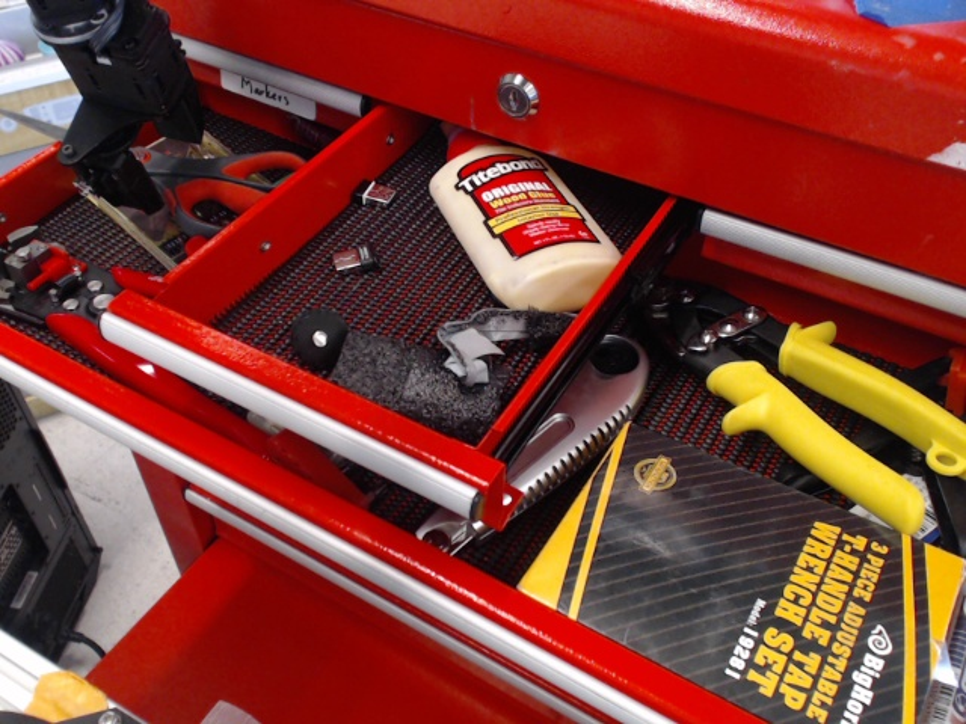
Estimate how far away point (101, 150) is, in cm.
44.4
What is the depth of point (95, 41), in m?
0.403
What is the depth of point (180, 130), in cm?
51.1
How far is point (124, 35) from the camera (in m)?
0.404
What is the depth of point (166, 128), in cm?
51.4
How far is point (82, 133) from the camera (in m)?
0.435
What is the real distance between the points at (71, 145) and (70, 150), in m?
0.003
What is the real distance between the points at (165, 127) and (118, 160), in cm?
7.5
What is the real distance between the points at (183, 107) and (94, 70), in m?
0.074
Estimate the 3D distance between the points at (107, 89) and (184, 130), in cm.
8.0
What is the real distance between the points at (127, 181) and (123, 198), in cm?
3.6
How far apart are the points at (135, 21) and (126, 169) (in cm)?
7.3
